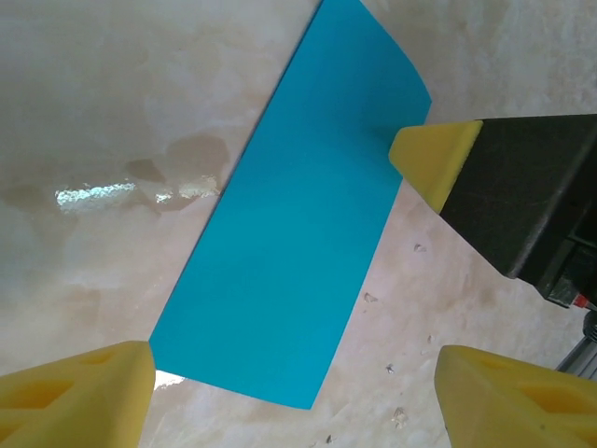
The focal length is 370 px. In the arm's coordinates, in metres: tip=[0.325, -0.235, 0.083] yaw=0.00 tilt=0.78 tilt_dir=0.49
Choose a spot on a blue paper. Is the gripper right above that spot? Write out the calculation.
Blue paper: at (256, 315)
Going straight down, the gripper lands at: (183, 298)
Error right in the image ~ 0.034 m
Error up in the image ~ -0.014 m
Image right, in the arm's axes = (cos(yaw), sin(yaw)) = (cos(0.00), sin(0.00)) = (1.000, 0.000)
Image up, in the arm's axes = (-sin(yaw), cos(yaw)) = (0.000, 1.000)
Move = error right * image right + error up * image up = 0.034 * (1.000, 0.000) + (-0.014) * (0.000, 1.000) = (0.034, -0.014) m
Goal = tip + move = (0.325, -0.235) + (0.034, -0.014) = (0.359, -0.249) m
Distance to move = sqrt(0.034**2 + (-0.014)**2) = 0.037 m
Lined up (within 0.02 m)? 0.037 >= 0.02, so no
